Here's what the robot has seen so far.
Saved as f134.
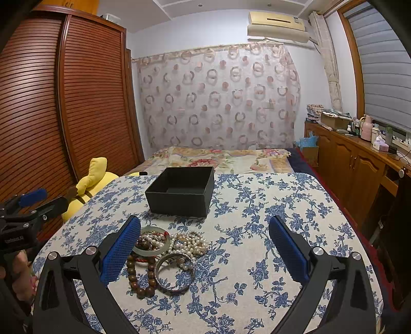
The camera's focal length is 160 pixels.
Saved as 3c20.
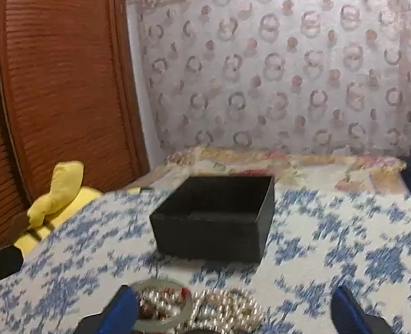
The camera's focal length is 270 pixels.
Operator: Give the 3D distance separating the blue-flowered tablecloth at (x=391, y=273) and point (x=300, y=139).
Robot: 79.3 in
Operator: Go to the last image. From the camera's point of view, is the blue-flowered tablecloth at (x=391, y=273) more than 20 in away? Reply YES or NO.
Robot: NO
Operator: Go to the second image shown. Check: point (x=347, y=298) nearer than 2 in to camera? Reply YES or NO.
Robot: NO
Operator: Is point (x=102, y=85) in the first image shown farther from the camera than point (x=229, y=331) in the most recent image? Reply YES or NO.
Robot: YES
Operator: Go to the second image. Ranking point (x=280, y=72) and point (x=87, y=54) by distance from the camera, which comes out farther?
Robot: point (x=280, y=72)
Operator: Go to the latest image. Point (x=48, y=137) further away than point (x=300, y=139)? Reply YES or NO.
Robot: NO
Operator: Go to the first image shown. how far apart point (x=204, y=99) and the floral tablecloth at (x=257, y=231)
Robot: 82.2 in
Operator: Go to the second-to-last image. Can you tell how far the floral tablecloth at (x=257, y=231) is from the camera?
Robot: 10.3 in
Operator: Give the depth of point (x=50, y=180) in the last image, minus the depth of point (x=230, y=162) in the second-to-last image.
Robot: -13.5 in
